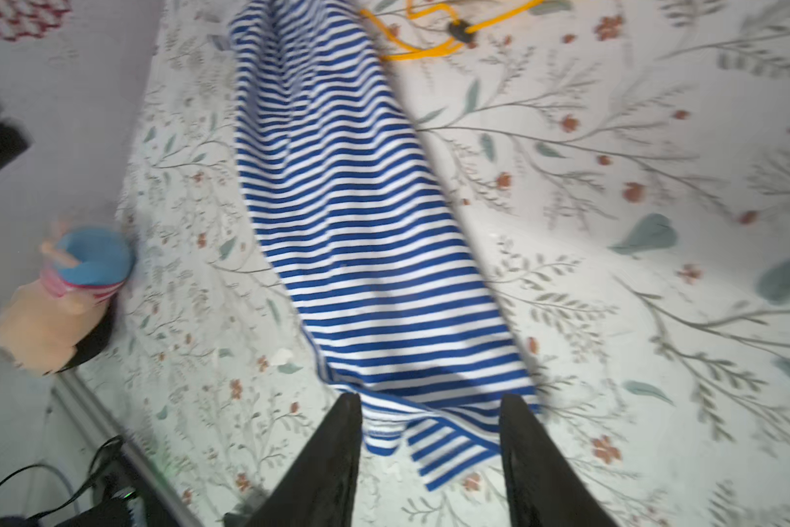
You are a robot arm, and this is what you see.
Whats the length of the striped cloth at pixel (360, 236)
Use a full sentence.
End to end, the striped cloth at pixel (360, 236) spans about 43.6 centimetres.

